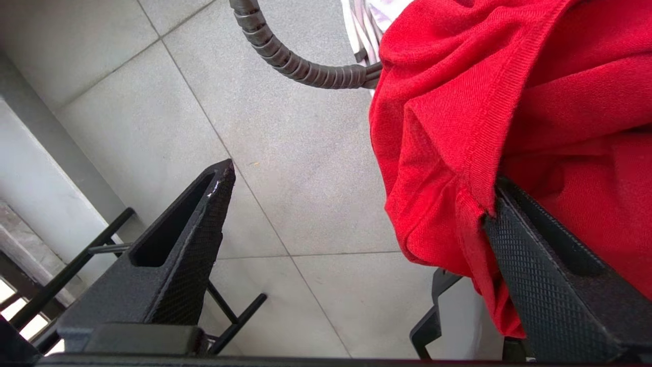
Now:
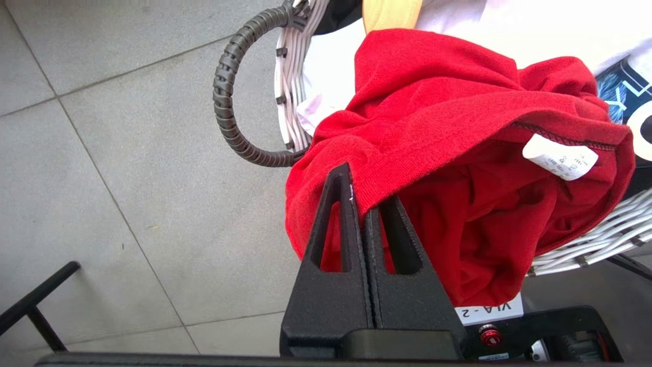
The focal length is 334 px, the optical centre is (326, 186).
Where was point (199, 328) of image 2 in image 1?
[303, 259]
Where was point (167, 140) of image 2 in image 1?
[258, 73]
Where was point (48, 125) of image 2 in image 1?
[158, 67]
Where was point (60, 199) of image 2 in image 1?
[178, 137]
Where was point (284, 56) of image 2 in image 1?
out of view
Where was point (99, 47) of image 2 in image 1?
out of view
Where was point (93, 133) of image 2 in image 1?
[194, 72]
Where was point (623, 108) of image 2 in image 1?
out of view
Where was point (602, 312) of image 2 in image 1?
out of view
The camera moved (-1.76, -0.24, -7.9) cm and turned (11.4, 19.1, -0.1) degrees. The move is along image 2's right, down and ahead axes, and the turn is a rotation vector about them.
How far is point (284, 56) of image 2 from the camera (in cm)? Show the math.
Match in image 1: out of view, so can't triangulate
Depth: about 26.9 cm
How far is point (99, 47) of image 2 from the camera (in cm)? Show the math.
Match in image 1: out of view, so can't triangulate
Depth: about 61.2 cm
